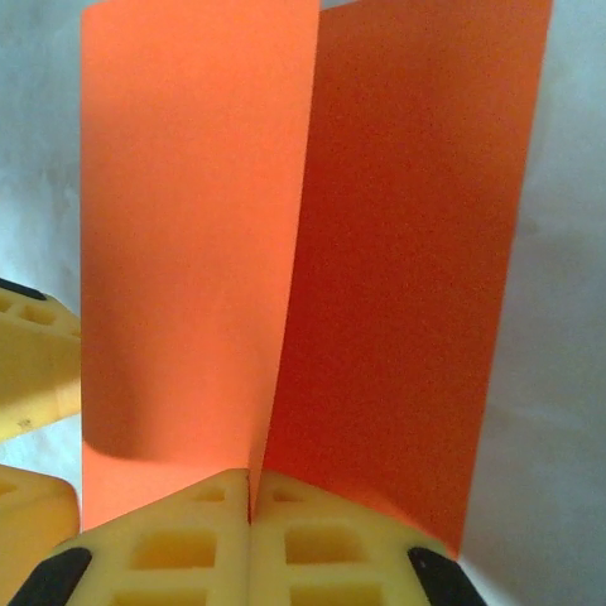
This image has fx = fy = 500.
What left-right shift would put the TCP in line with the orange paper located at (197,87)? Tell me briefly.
Estimate: 0.8cm to the left.

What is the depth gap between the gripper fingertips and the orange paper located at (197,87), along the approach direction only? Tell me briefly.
Approx. 2.3cm.

